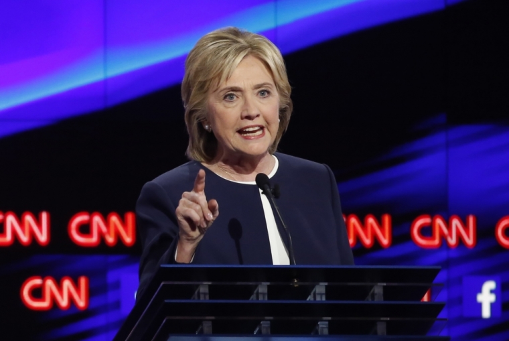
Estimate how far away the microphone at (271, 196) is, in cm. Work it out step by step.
Edge pixels: (257, 173), (295, 264)
Actual size parallel to the image plane: about 16.4 cm
Apparent size = sqrt((295 - 257)^2 + (264 - 173)^2) = 99 px
Focal length: about 4680 px
Depth = focal length * actual size / apparent size = 4680 * 16.4 / 99 = 775.3 cm
